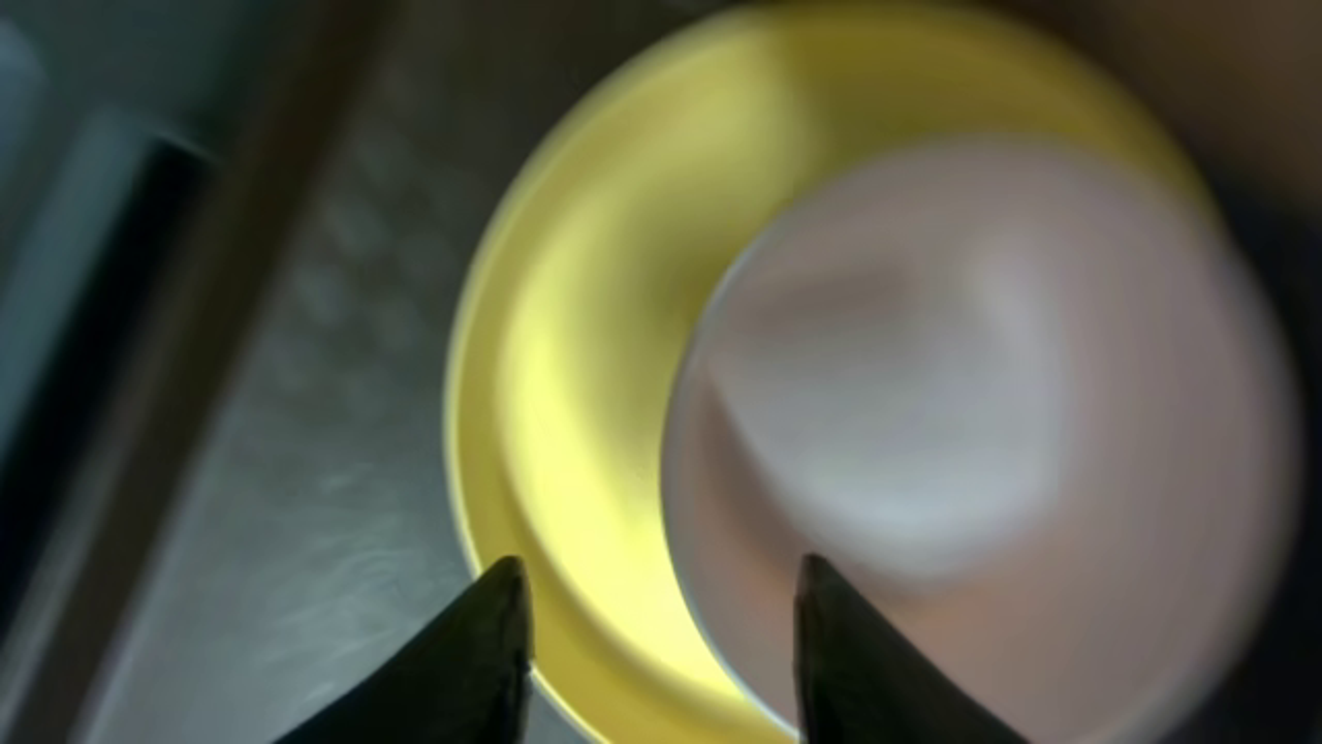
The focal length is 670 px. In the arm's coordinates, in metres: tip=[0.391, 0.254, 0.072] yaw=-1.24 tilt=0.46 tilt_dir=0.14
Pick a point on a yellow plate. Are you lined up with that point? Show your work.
Yellow plate: pixel (781, 91)
Where the gripper would land: (627, 519)
Gap right in the picture ≈ 0.036 m
Gap up in the picture ≈ 0.105 m
Picture right, in the arm's axes = (cos(yaw), sin(yaw)) = (cos(-1.24), sin(-1.24)) = (0.325, -0.946)
Picture up, in the arm's axes = (-sin(yaw), cos(yaw)) = (0.946, 0.325)
Move = gap right × picture right + gap up × picture up = 0.036 × (0.325, -0.946) + 0.105 × (0.946, 0.325) = (0.111, 0.000) m
New position = tip + move = (0.391, 0.254) + (0.111, 0.000) = (0.502, 0.254) m
Length of the move = √(0.111² + 0.000²) = 0.111 m
Lined up (within 0.02 m)? 0.111 ≥ 0.02, so no
